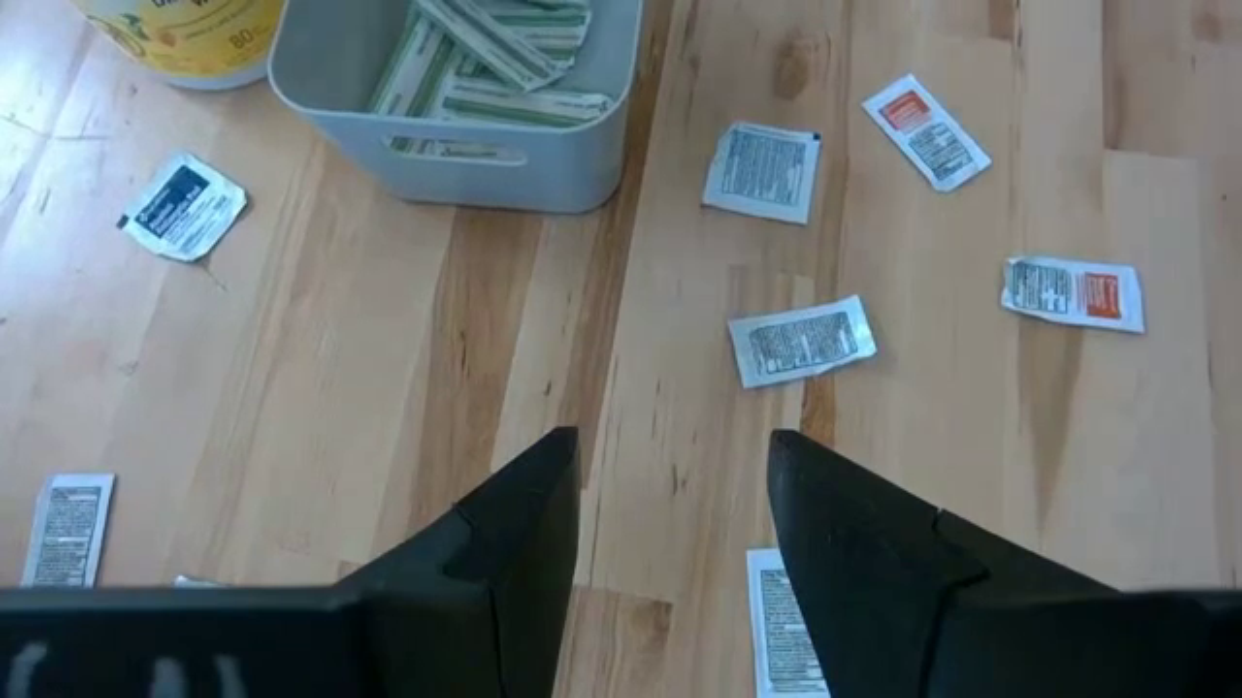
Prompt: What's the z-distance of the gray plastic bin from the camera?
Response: 10.6 in.

